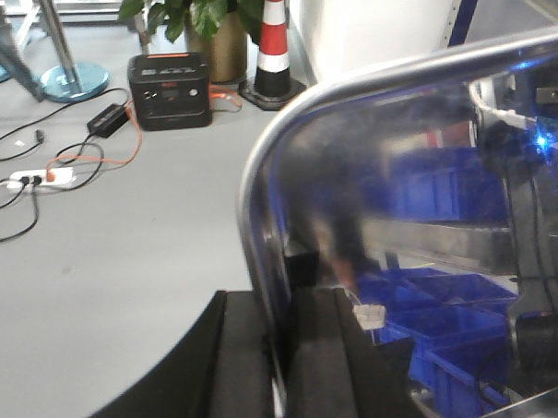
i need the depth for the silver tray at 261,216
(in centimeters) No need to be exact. Approx. 12 centimeters.
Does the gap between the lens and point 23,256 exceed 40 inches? Yes.
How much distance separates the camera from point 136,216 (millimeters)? Approx. 1530 millimeters.
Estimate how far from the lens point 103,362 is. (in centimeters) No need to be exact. Approx. 119 centimeters.
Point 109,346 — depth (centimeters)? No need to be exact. Approx. 122 centimeters.
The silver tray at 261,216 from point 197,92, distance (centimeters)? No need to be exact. Approx. 172 centimeters.
